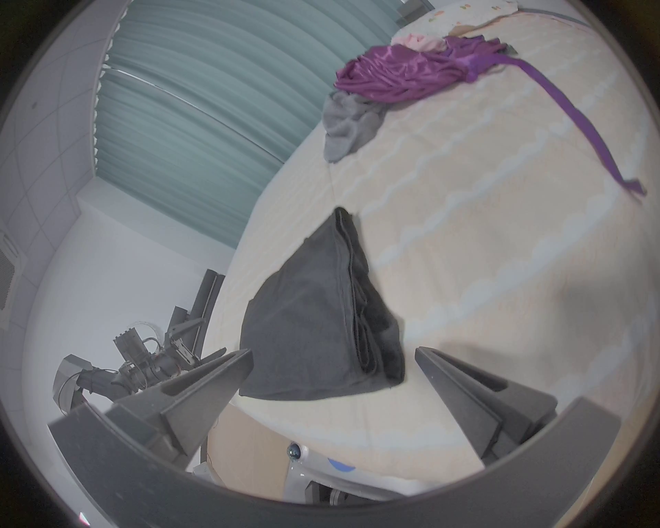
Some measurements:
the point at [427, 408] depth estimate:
86 mm.
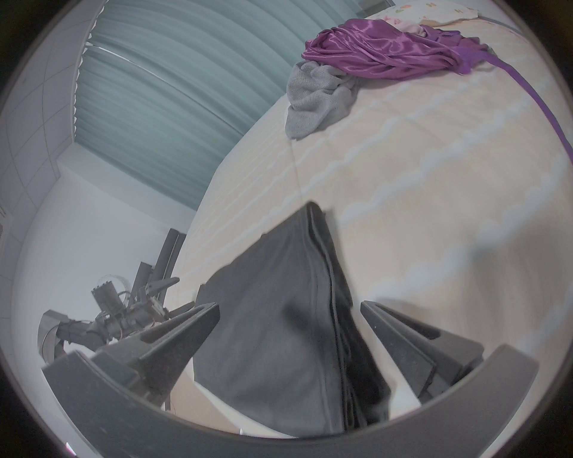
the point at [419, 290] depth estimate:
76 mm.
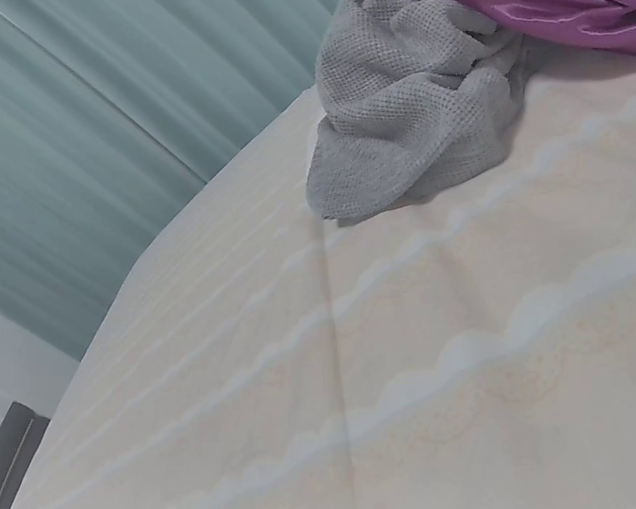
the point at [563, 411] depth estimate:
88 mm.
